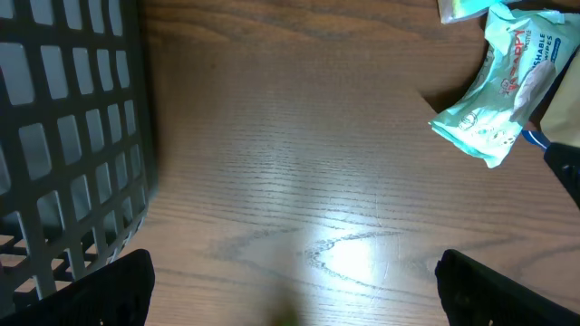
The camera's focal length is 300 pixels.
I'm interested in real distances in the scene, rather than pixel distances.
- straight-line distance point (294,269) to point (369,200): 114 mm
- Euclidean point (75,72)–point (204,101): 116 mm
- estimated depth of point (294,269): 323 mm
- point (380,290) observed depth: 321 mm
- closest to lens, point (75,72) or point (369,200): Point (75,72)
